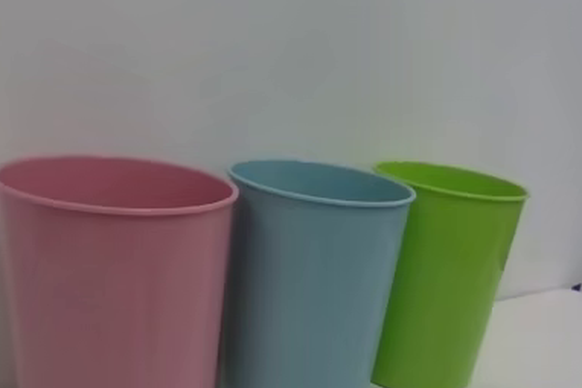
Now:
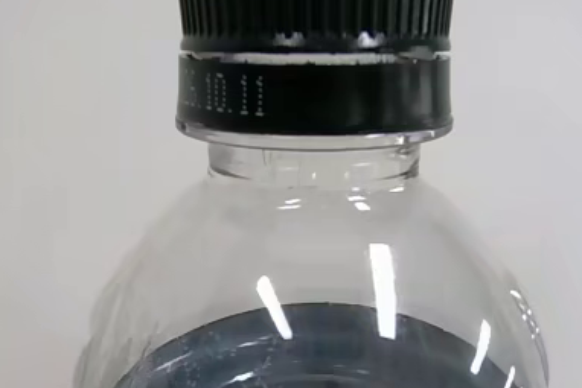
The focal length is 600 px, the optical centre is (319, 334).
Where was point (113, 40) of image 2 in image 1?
out of view
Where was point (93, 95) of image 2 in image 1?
out of view
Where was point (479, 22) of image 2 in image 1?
out of view
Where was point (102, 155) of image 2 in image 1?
out of view
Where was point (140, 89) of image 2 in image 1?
out of view
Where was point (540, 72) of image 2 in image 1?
out of view
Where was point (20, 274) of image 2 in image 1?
out of view
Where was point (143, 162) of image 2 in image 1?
out of view
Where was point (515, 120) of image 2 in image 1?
out of view
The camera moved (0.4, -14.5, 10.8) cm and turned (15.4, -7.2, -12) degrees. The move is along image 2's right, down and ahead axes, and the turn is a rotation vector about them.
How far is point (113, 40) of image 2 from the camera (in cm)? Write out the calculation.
Same point in image 1: out of view, so can't triangulate
Depth ~ 33.6 cm
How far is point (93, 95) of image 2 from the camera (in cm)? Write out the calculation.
Same point in image 1: out of view, so can't triangulate
Depth ~ 34.0 cm
